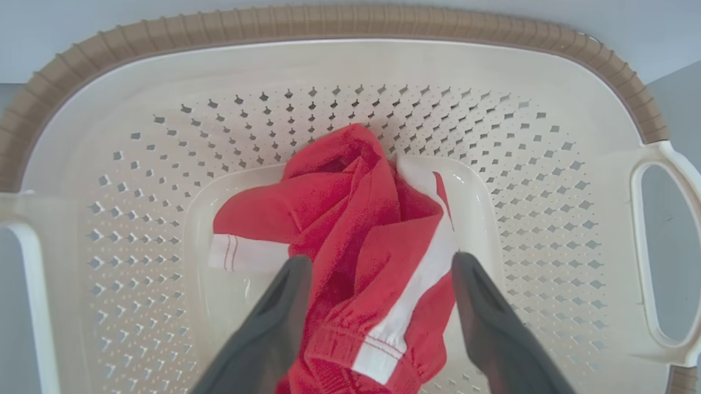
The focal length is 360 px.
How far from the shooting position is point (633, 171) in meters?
0.153

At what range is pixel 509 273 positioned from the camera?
0.218 meters

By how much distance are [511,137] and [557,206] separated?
0.048 metres

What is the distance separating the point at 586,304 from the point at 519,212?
65 mm

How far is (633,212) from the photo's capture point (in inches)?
6.04

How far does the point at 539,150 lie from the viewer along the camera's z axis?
0.643 feet

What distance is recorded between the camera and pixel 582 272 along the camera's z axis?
17.5 centimetres

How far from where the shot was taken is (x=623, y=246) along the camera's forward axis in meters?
0.157

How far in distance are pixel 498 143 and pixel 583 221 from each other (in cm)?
6.7

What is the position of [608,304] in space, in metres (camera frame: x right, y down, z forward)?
(0.128, 0.053, 0.161)

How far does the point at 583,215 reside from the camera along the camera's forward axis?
6.93 inches

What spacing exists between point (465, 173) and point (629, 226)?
0.109 meters

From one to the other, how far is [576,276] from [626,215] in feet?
0.135

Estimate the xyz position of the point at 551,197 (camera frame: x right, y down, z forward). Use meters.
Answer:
(0.113, 0.000, 0.193)

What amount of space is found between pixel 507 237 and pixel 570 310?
5.7 centimetres

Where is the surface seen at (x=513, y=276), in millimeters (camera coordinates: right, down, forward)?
(103, 50, 214)

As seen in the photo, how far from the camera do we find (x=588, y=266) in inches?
6.78

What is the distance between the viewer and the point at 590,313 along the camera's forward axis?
16.9 cm
